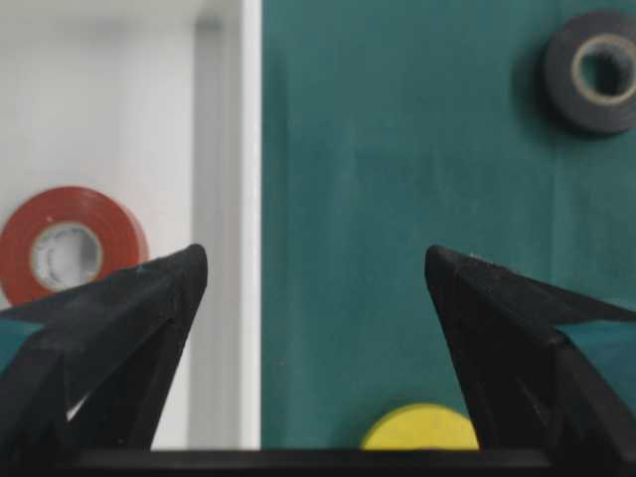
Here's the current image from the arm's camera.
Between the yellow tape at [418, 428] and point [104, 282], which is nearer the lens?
point [104, 282]
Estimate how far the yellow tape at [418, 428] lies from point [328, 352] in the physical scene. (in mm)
about 61 mm
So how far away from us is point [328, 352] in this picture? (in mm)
about 340 mm
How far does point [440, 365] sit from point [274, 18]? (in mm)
about 213 mm
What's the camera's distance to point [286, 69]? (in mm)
about 355 mm
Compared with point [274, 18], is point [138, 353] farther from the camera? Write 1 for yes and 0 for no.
0
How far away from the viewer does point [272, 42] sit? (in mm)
about 356 mm
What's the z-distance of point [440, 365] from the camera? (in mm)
about 339 mm
